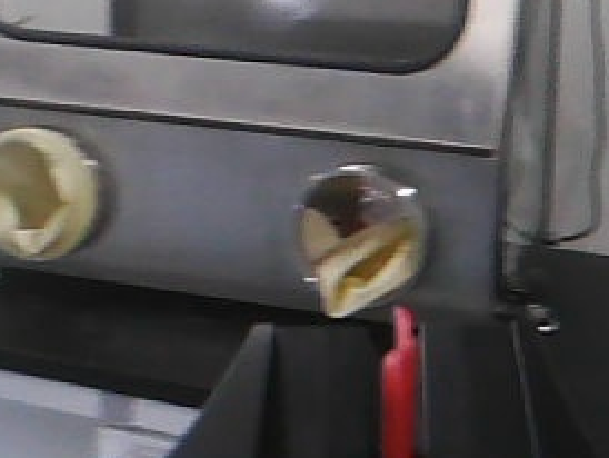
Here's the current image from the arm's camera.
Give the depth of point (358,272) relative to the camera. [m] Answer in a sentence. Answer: The camera sees point (358,272) at a depth of 1.082 m.
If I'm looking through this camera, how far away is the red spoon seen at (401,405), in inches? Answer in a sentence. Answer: The red spoon seen at (401,405) is at a depth of 4.2 in.
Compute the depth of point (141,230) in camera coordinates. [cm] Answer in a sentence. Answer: Point (141,230) sits 120.3 cm from the camera.
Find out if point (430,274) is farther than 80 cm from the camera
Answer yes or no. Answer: yes
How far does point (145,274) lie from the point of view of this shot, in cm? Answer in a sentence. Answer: The estimated depth of point (145,274) from the camera is 121.8 cm.
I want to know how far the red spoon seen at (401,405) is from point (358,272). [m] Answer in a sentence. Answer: A straight line from the red spoon seen at (401,405) to point (358,272) would be 0.977 m long.
